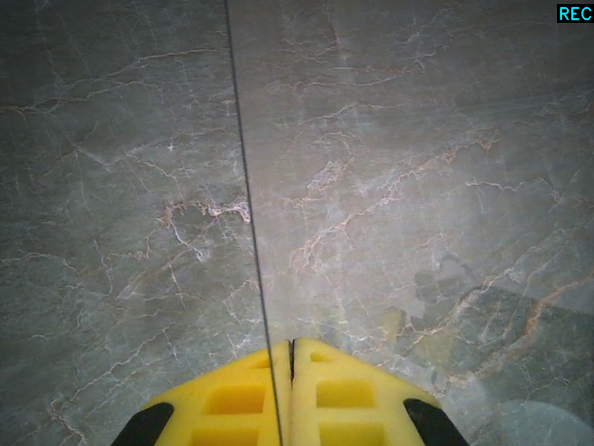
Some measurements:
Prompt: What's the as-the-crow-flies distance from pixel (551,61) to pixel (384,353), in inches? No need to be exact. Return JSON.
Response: {"estimate_in": 7}

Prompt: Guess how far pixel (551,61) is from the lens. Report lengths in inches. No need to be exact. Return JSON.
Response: {"estimate_in": 7}

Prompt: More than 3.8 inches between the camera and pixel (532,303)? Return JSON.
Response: {"estimate": true}

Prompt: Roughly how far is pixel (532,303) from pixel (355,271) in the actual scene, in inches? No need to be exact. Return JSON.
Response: {"estimate_in": 4}

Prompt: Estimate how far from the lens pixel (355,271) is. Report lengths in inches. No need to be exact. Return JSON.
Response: {"estimate_in": 7}

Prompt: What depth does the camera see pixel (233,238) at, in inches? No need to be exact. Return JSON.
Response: {"estimate_in": 6}

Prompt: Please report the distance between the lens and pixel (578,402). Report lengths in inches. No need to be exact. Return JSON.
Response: {"estimate_in": 8}

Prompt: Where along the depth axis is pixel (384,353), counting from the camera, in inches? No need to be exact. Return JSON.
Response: {"estimate_in": 7}

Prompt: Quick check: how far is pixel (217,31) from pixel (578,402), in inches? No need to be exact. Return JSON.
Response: {"estimate_in": 10}

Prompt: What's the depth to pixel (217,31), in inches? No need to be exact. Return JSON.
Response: {"estimate_in": 6}

